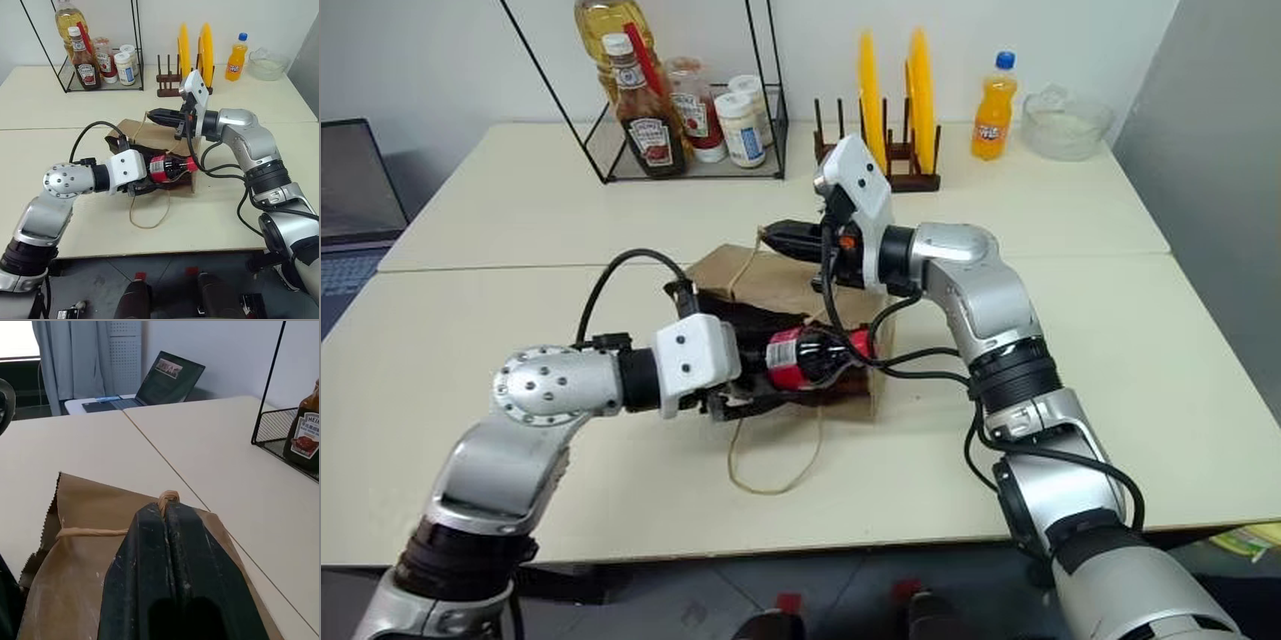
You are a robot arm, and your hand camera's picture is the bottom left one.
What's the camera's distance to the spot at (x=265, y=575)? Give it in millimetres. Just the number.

312

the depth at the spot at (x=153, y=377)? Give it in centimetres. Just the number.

121.5

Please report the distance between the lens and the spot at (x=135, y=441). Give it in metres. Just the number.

0.572

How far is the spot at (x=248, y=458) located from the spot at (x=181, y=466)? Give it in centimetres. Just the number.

13.0

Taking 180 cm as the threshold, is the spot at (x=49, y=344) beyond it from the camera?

no

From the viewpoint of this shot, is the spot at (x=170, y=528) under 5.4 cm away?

no

